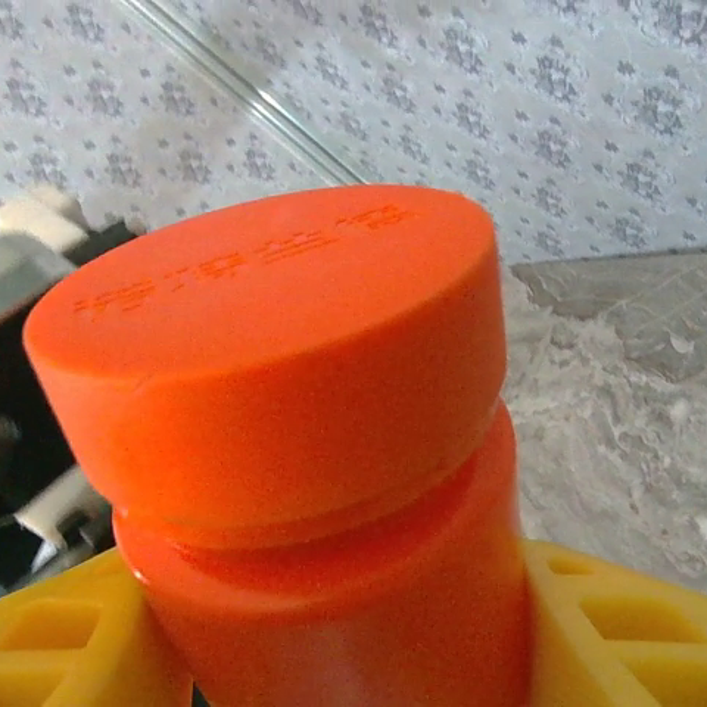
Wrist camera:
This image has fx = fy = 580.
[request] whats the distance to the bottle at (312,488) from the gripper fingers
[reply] About 4.8 centimeters
